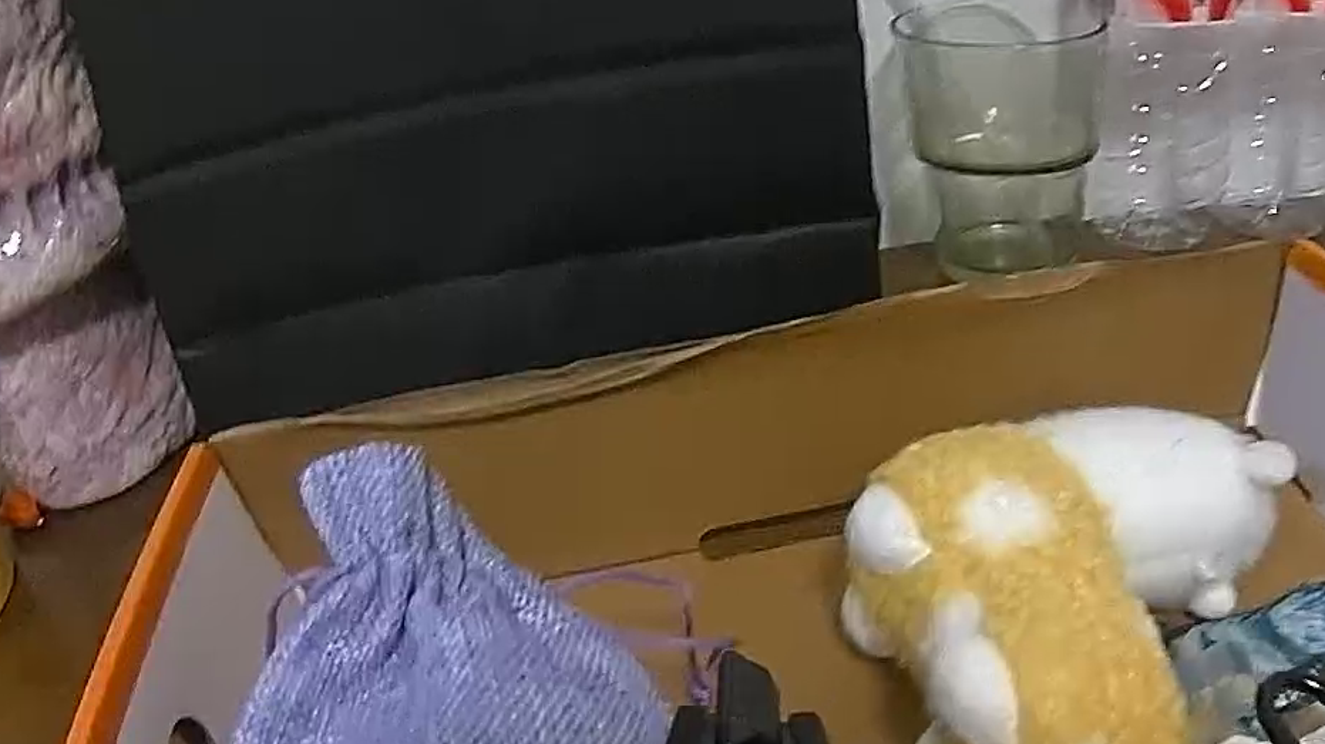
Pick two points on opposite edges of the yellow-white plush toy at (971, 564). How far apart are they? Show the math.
Physical size ≈ 7.5 cm
Opposite edges: (848, 516), (1161, 639)
Apparent size = √((1161 − 848)² + (639 − 516)²) = 336 px
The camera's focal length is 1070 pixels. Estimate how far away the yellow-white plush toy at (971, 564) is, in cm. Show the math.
Distance from the camera = focal length × physical size ÷ apparent size = 1070 × 7.5 ÷ 336 = 23.9 cm
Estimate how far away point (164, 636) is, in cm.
22.4
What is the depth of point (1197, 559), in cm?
25.0
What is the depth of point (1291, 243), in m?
0.287
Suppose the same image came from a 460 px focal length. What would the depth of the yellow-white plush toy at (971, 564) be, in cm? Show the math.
Distance from the camera = focal length × physical size ÷ apparent size = 460 × 7.5 ÷ 336 = 10.3 cm
